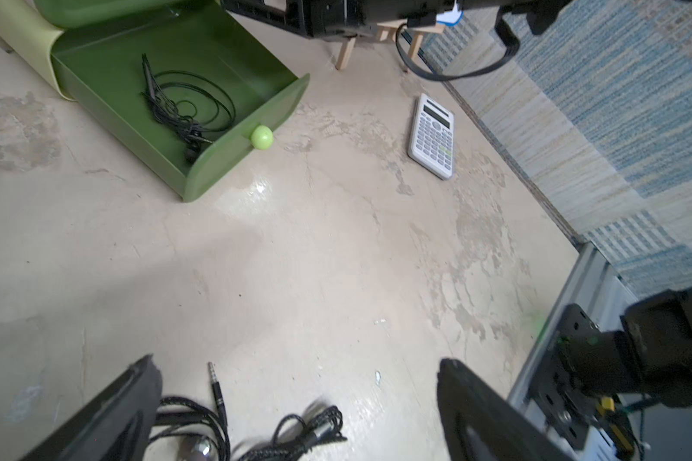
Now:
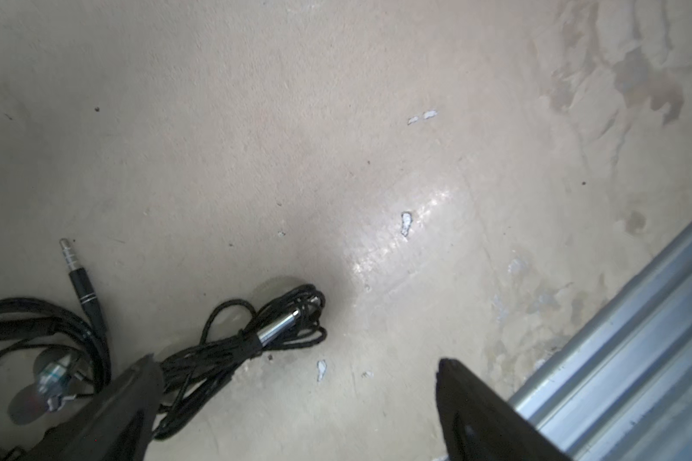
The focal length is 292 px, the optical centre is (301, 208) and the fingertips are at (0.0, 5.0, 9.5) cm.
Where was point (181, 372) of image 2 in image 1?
out of view
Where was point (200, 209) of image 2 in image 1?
[280, 355]
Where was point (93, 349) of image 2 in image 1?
[219, 436]
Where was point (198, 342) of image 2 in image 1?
[271, 443]
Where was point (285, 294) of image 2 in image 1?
[322, 412]
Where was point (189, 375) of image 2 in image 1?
out of view
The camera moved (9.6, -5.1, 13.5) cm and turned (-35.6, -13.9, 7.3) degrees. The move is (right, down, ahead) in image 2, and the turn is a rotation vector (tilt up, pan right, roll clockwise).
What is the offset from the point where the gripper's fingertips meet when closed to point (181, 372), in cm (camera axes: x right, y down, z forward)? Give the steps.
In image 1: out of view, so can't triangulate
Depth by eye ≈ 12.4 cm
Right of the camera ≈ -5.1 cm
Down from the camera ≈ 6.5 cm
From the fingertips = (right, down, depth) − fingertips = (-5.1, 6.5, 12.4) − (0.0, 5.0, 9.5) = (-5.1, 1.5, 2.9) cm
Would the fingertips close on that exact spot? no
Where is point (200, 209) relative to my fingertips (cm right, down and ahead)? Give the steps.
In image 1: (280, 355)
Lens distortion: small
With the camera's turn undone = (280, 355) rotated by (35.6, 13.9, -7.3) degrees = (358, 160)
Disparity in x = 358 − 200 = 158 px
Pixels from centre = 358 − 301 = 57 px
Depth = (focal length × move right − pixels from centre × move ahead) ÷ disparity = (292 × 9.6 − 57 × 13.5) ÷ 158 = (2803.2 − 769.5) ÷ 158 = 2033.7 ÷ 158 = 12.9 cm
Right of the camera = (x − centre x) × depth ÷ focal length = (200 − 301) × 12.9 ÷ 292 = -4.5 cm
Down from the camera = (y − centre y) × depth ÷ focal length = (209 − 208) × 12.9 ÷ 292 = 0.0 cm
From the fingertips = (right, down, depth) − fingertips = (-4.5, 0.0, 12.9) − (0.0, 5.0, 9.5) = (-4.5, -5.0, 3.4) cm
Would the fingertips close on that exact spot? no
